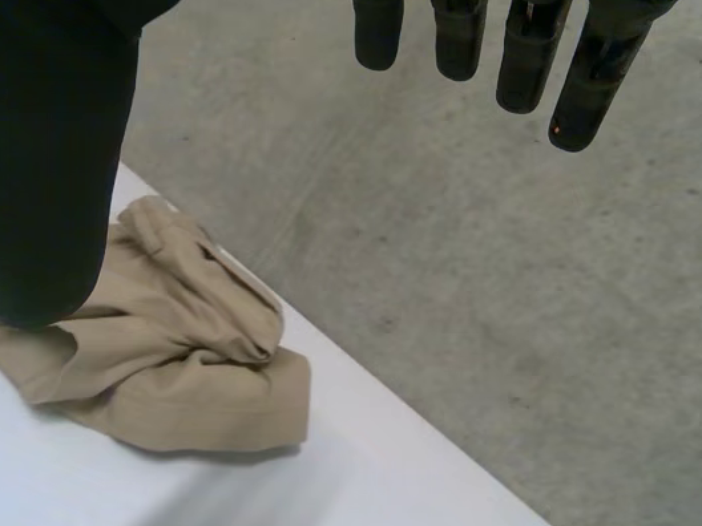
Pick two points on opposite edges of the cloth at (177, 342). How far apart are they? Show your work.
Actual size ≈ 20.6 cm
Edges: (56, 408), (269, 294)
Apparent size = √((269 − 56)² + (408 − 294)²) = 242 px
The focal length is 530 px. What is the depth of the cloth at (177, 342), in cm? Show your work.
Depth = focal length × actual size / apparent size = 530 × 20.6 / 242 = 45.1 cm
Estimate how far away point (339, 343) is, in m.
0.777
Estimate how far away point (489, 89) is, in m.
0.665
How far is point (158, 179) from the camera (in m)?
0.838
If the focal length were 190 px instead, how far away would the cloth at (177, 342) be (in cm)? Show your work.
Depth = focal length × actual size / apparent size = 190 × 20.6 / 242 = 16.2 cm
